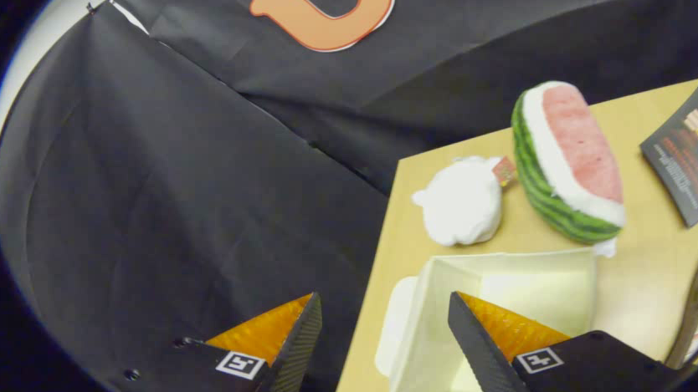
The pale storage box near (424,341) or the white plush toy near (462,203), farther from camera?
It would be the white plush toy.
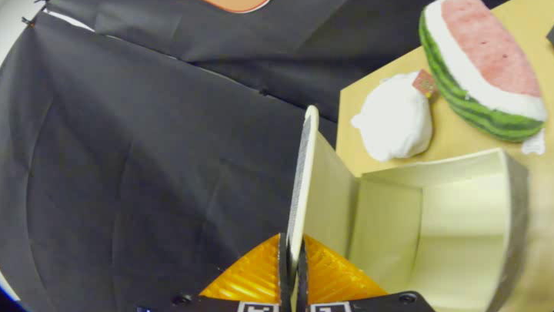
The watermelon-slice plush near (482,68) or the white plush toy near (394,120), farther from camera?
It would be the white plush toy.
